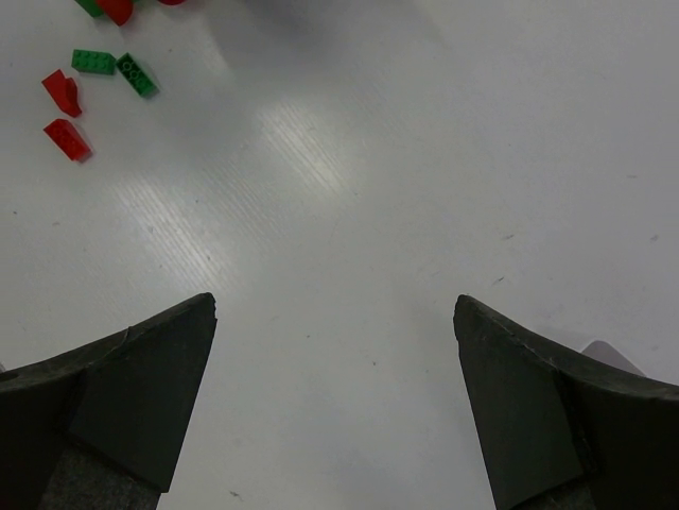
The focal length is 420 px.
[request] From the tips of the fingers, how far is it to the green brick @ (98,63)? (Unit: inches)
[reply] roughly 13.5 inches
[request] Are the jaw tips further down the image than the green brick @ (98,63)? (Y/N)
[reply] Y
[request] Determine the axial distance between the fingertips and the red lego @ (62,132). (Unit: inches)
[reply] roughly 8.4 inches
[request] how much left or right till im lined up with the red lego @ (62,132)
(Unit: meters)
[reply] 0.235 meters to the left
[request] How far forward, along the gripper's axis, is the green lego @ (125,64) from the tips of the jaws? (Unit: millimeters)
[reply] roughly 258 millimeters
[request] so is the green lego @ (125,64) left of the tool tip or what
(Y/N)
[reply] Y
